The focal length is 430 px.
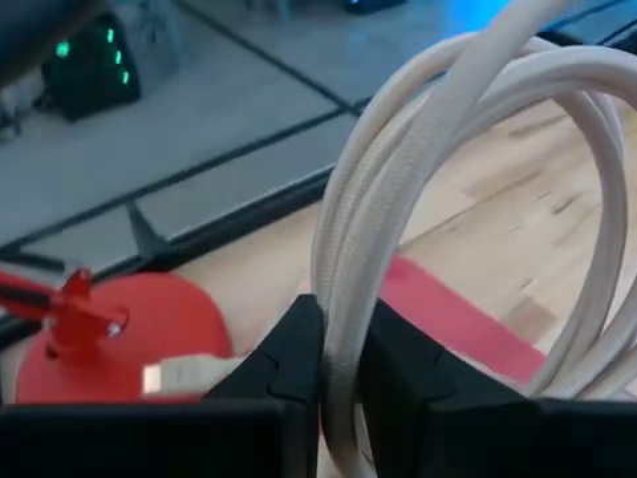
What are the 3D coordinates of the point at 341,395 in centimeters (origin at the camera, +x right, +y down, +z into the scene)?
(0.4, 3.1, 8.5)

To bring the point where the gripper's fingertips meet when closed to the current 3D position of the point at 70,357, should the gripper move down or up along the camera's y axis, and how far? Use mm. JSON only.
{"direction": "down", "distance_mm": 64}

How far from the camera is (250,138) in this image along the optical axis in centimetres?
220.9

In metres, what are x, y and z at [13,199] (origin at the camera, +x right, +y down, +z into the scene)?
(-1.429, -0.184, 1.936)

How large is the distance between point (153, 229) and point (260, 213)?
10.2 centimetres

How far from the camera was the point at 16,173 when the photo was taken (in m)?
2.085

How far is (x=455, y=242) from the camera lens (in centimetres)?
39.5

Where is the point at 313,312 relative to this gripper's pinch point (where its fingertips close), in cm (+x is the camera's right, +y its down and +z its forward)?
(-0.6, -0.4, -1.6)

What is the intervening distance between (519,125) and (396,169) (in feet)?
1.700

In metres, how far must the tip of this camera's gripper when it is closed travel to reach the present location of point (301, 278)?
0.265

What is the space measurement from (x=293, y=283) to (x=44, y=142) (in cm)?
248.4

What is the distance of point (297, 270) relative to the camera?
1.249 ft

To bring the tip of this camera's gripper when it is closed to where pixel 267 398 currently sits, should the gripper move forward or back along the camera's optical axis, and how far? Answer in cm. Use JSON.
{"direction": "back", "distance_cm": 5.1}

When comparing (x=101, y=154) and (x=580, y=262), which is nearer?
(x=580, y=262)

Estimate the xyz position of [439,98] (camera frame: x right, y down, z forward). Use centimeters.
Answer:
(2.2, -2.5, 7.9)

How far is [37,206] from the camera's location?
1895mm

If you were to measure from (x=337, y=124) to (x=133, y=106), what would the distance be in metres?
1.245

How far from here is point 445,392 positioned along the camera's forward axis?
61 mm

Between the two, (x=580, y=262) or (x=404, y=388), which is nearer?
(x=404, y=388)

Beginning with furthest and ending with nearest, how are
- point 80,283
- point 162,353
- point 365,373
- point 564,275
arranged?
point 564,275, point 162,353, point 80,283, point 365,373

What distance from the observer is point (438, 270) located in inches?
14.68

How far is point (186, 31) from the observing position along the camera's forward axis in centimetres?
336.9

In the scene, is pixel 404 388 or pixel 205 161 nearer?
pixel 404 388

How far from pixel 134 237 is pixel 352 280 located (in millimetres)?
353

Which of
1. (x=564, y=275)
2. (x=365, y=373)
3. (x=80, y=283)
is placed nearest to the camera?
(x=365, y=373)

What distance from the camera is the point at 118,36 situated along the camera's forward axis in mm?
2263

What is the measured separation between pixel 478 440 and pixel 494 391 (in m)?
0.019
